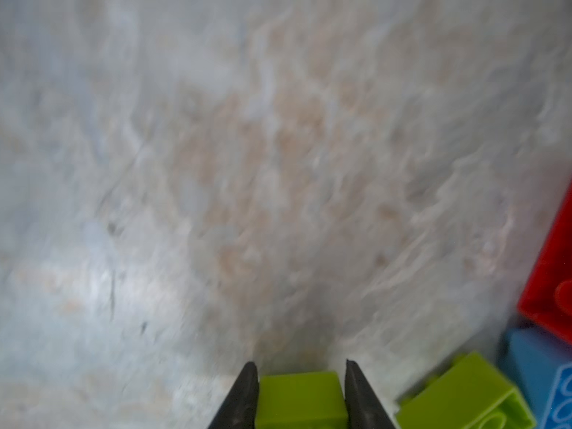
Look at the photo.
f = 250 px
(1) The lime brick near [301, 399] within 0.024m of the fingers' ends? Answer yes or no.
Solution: Yes.
